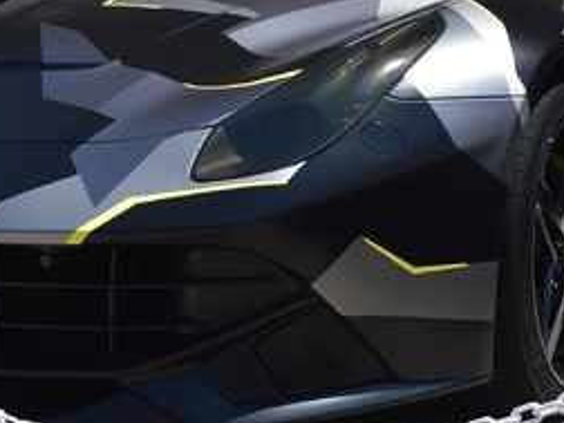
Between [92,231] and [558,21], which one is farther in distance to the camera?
[558,21]

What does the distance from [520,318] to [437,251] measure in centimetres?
27

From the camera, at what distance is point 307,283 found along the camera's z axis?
11.4ft

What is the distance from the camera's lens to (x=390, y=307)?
3570mm

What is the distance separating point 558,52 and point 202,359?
1095 millimetres

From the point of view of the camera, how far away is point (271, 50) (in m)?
3.86

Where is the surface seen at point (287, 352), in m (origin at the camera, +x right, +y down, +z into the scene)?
(0.01, 0.28, 3.52)

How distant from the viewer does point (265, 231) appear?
3.41m

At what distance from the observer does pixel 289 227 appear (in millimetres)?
3427

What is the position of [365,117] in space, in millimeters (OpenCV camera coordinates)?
(169, -189, 3577)

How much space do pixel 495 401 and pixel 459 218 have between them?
1.53 feet

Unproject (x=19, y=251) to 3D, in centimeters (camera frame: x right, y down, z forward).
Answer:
(-52, 8, 352)

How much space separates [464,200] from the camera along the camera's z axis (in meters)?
3.63

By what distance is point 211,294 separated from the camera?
3482 millimetres

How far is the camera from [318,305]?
138 inches

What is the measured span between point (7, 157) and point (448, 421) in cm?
113

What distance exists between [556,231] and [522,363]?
1.14ft

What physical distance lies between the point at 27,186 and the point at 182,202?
0.32 m

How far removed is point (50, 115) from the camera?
373 centimetres
